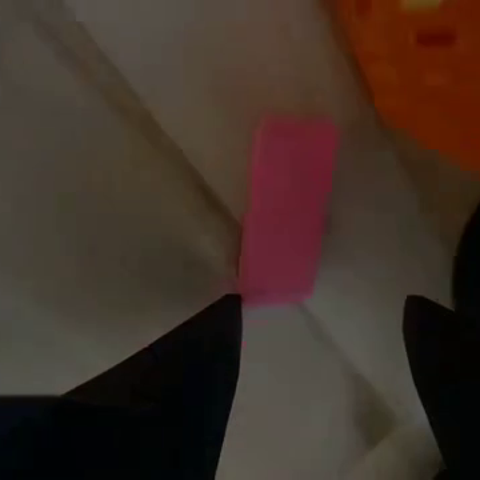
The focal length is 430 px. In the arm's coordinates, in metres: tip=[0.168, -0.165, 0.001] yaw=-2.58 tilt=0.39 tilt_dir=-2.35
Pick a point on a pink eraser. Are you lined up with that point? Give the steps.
Pink eraser: pixel (288, 207)
Spot straight below the gripper: (303, 294)
Gap right in the image ~ -0.005 m
Gap up in the image ~ 0.027 m
Image right, in the arm's axes = (cos(yaw), sin(yaw)) = (cos(-2.58), sin(-2.58)) = (-0.846, -0.533)
Image up, in the arm's axes = (-sin(yaw), cos(yaw)) = (0.533, -0.846)
Move = gap right * image right + gap up * image up = -0.005 * (-0.846, -0.533) + 0.027 * (0.533, -0.846) = (0.019, -0.020) m
New position = tip + move = (0.168, -0.165) + (0.019, -0.020) = (0.187, -0.185) m
Distance to move = sqrt(0.019**2 + (-0.020)**2) = 0.028 m
Lined up (within 0.02 m)? 0.028 >= 0.02, so no
